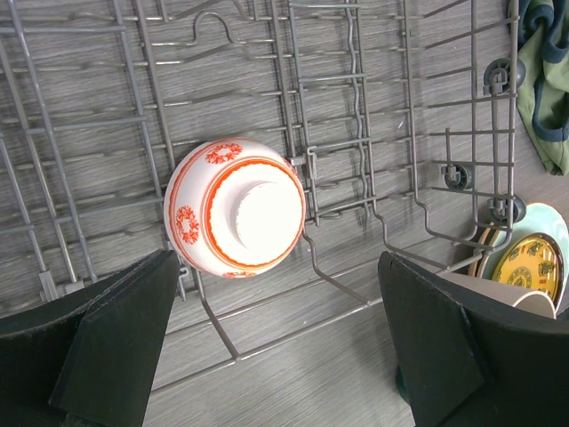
Q: Which way must you shift to be aligned with the small red-and-white patterned bowl at (x=236, y=205): left or right? Use a full sentence.
A: To line up with the small red-and-white patterned bowl at (x=236, y=205), the gripper must shift left.
Q: How far should you strafe to line up with the beige cup at (x=534, y=302)? Measure in inches. Use a full sentence.
A: Taken left-right from the claw, the beige cup at (x=534, y=302) is located 8.6 inches to the right.
Q: What distance along the pointing axis separates the jaws from the beige cup at (x=534, y=302)? Measure in inches. Use a full sentence.
A: The remaining forward travel before the fingers are even with the beige cup at (x=534, y=302) is 2.0 inches.
